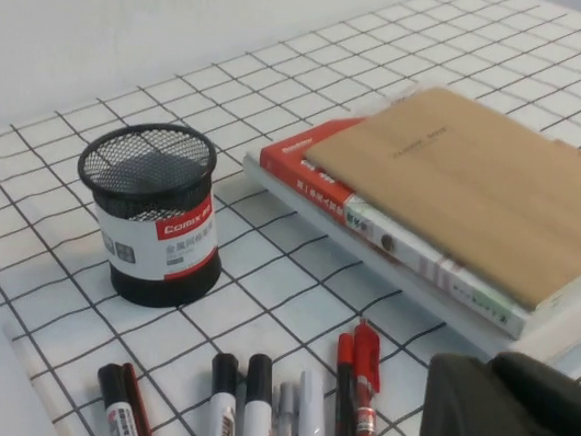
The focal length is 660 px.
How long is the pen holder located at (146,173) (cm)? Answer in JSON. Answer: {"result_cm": 12.6}
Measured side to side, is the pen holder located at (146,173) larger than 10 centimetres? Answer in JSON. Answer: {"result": false}
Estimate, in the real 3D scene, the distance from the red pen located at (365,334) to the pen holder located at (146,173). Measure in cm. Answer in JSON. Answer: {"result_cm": 18.5}
